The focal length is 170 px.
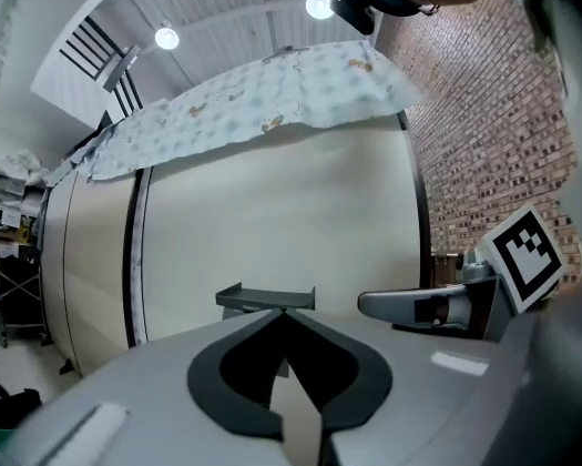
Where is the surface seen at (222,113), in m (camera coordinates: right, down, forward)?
(-0.214, -0.382, 0.439)

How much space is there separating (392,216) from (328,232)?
13.8 centimetres

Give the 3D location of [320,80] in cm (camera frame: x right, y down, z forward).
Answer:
(9.2, -43.5, 37.8)

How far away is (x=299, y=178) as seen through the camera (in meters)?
0.377

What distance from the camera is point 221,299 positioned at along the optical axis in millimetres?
285

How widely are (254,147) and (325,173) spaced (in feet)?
0.690

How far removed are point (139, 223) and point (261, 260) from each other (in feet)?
1.873

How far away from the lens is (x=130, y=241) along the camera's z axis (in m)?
0.496

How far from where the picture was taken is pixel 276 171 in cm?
39.4

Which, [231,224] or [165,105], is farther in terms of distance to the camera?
[165,105]

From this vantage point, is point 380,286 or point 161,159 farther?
point 161,159

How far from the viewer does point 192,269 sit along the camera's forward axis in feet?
1.438

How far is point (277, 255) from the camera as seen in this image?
0.372 meters

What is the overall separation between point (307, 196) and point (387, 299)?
275mm

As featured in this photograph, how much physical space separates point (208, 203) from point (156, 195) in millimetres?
296

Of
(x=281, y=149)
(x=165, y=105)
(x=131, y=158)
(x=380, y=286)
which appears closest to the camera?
(x=380, y=286)

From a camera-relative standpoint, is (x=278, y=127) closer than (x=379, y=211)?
No

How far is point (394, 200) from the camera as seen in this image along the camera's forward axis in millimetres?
321

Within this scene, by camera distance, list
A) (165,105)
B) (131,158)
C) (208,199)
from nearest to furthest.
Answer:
(208,199)
(131,158)
(165,105)

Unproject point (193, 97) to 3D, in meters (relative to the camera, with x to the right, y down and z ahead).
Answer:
(-0.399, -0.572, 0.515)

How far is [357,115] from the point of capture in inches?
13.10

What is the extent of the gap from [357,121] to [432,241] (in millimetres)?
327

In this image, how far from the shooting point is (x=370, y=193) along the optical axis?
0.334 m
